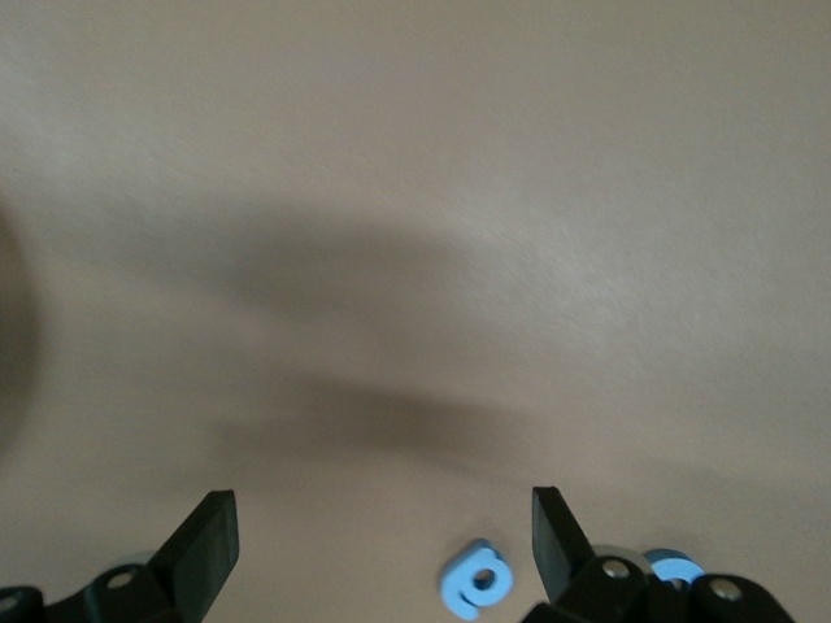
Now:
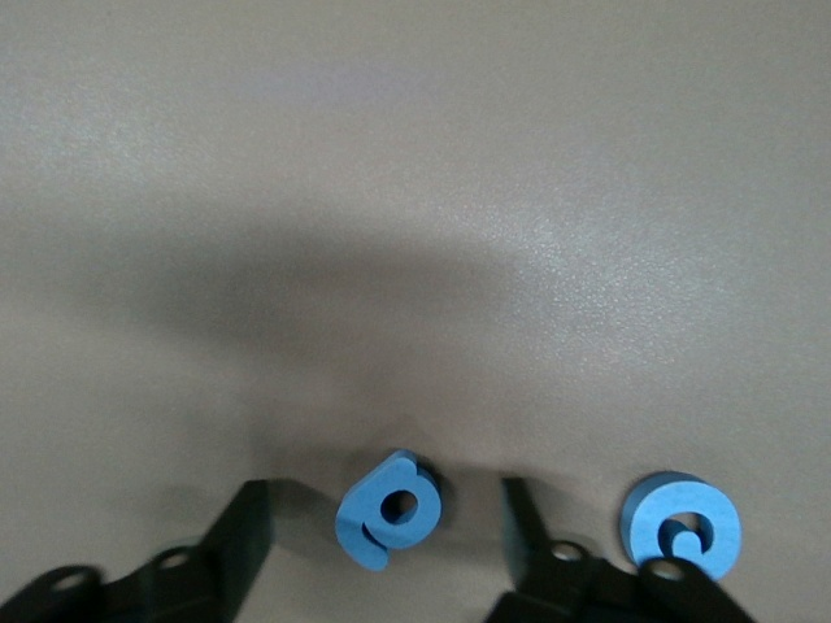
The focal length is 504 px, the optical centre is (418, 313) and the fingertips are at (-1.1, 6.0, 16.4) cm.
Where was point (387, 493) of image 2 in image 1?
[476, 571]
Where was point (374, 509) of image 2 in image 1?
[468, 581]
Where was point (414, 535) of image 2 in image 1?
[495, 597]
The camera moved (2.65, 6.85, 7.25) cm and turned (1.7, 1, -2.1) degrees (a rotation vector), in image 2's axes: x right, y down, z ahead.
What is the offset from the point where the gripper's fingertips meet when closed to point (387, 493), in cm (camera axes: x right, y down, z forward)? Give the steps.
In image 1: (476, 571)
Lens distortion: small
With the camera's turn undone = (476, 571) rotated by (-1.7, -1, 2.1) degrees = (458, 592)
Disparity in y = 592 - 493 = 99 px
Pixels from centre = 592 - 313 = 279 px
Depth = (focal length · move down - pixels from centre · move ahead) / disparity = (504 · 6.85 - 279 · 7.25) / 99 = (3452.4 - 2022.75) / 99 = 1429.65 / 99 = 14.4 cm
Right of the camera = (x - centre x) · depth / focal length = (387 - 418) · 14.4 / 504 = -0.9 cm
Down from the camera = (y - centre y) · depth / focal length = (493 - 313) · 14.4 / 504 = 5.1 cm
From the fingertips = (right, down, depth) - fingertips = (-0.9, 5.1, 14.4) - (-1.1, 6.0, 16.4) = (0.2, -0.9, -2.0) cm
Between the fingers? maybe
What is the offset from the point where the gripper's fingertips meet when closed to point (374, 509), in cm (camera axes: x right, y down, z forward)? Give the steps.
In image 1: (468, 581)
Lens distortion: small
With the camera's turn undone = (468, 581) rotated by (-1.7, -1, 2.1) degrees = (450, 602)
Disparity in y = 602 - 509 = 93 px
Pixels from centre = 602 - 313 = 289 px
Depth = (focal length · move down - pixels from centre · move ahead) / disparity = (504 · 6.85 - 289 · 7.25) / 93 = (3452.4 - 2095.25) / 93 = 1357.15 / 93 = 14.6 cm
Right of the camera = (x - centre x) · depth / focal length = (374 - 418) · 14.6 / 504 = -1.3 cm
Down from the camera = (y - centre y) · depth / focal length = (509 - 313) · 14.6 / 504 = 5.7 cm
From the fingertips = (right, down, depth) - fingertips = (-1.3, 5.7, 14.6) - (-1.1, 6.0, 16.4) = (-0.2, -0.3, -1.8) cm
Between the fingers? yes
